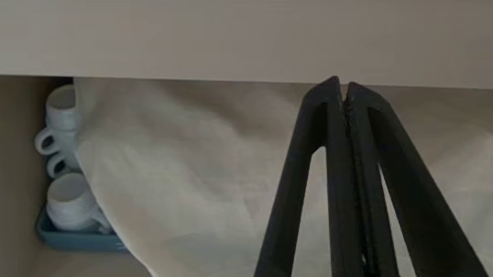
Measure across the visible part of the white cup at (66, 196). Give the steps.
True size ≈ 7.6 cm
Opposite edges: (57, 179), (84, 230)
Apparent size = sqrt((84 - 57)^2 + (230 - 179)^2) = 58 px
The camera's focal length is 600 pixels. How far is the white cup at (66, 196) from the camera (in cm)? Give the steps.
Depth = focal length * true size / apparent size = 600 * 7.6 / 58 = 78.6 cm
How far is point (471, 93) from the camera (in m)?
0.683
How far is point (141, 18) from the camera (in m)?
0.421
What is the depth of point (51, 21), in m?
0.430
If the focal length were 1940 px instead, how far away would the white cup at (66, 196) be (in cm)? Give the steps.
Depth = focal length * true size / apparent size = 1940 * 7.6 / 58 = 254.2 cm
